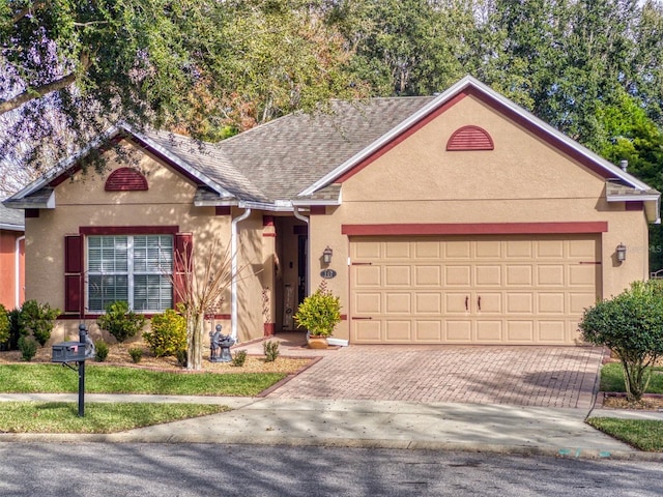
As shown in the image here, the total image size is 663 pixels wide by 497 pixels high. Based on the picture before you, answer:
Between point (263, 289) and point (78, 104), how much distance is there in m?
6.93

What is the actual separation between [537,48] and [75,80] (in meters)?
34.2

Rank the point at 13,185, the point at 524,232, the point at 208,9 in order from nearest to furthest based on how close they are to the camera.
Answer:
1. the point at 208,9
2. the point at 524,232
3. the point at 13,185

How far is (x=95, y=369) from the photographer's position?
657 inches

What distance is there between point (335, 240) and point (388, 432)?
9180mm

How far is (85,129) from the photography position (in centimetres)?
1764

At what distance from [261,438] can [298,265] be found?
1225 cm

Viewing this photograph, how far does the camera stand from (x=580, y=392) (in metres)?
14.1

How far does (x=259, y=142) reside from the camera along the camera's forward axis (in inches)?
981

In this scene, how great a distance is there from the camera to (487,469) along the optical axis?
966cm

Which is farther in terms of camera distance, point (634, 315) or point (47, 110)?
point (47, 110)

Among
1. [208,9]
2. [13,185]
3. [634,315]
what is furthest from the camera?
[13,185]

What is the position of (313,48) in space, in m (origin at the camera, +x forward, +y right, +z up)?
(19.09, -0.36, 4.00)

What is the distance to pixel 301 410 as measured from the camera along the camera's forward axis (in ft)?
42.5

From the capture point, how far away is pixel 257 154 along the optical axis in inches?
953

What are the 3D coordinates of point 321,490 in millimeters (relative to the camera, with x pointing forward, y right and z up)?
(8695, -89, -2198)

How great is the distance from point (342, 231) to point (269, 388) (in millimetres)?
6177

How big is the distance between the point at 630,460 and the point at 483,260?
9907 millimetres

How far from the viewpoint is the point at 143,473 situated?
31.1 ft

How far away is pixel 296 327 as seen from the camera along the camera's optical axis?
2273 cm

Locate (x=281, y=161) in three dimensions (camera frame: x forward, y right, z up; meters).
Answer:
(23.72, -1.25, 2.17)

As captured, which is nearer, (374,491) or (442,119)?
(374,491)
